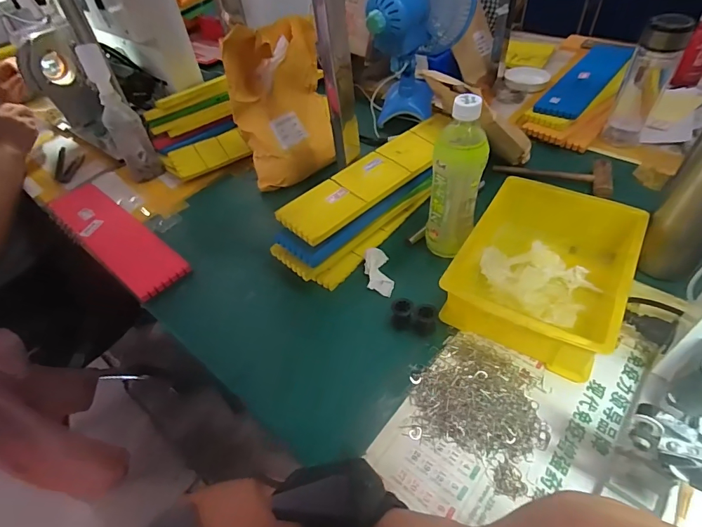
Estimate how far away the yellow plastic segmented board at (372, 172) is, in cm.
59.1
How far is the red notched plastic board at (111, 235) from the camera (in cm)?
65.5
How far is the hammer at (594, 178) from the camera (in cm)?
67.9
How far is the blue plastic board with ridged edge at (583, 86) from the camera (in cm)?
83.2
